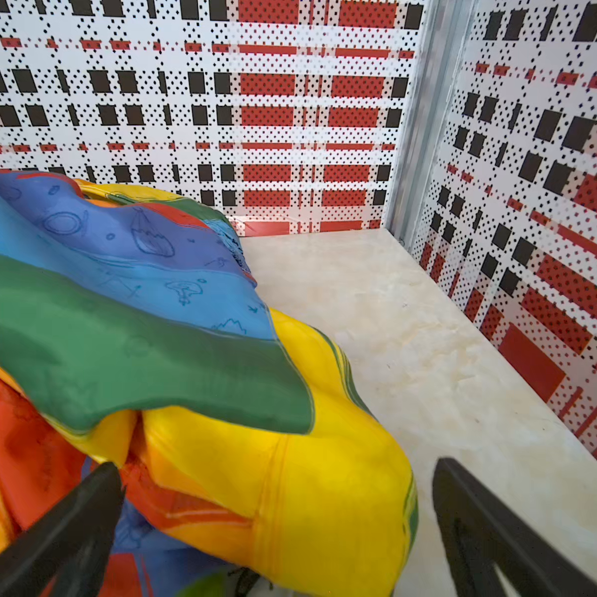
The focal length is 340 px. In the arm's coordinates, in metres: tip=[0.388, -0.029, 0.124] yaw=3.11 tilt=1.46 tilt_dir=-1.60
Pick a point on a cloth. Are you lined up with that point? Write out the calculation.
Cloth: pixel (34, 322)
Going straight down, the gripper lands: below the picture
Gap right in the picture: about -0.072 m
Gap up in the picture: about 0.027 m
Picture right, in the arm's axes = (cos(yaw), sin(yaw)) = (cos(3.11), sin(3.11)) = (-1.000, 0.032)
Picture up, in the arm's axes = (-sin(yaw), cos(yaw)) = (-0.032, -1.000)
Move = gap right * picture right + gap up * picture up = -0.072 * (-1.000, 0.032) + 0.027 * (-0.032, -1.000) = (0.071, -0.029) m
Goal = tip + move = (0.388, -0.029) + (0.071, -0.029) = (0.459, -0.058) m
Distance to move = sqrt(0.071^2 + (-0.029)^2) = 0.077 m
Lined up (within 0.02 m)? 0.077 >= 0.02, so no
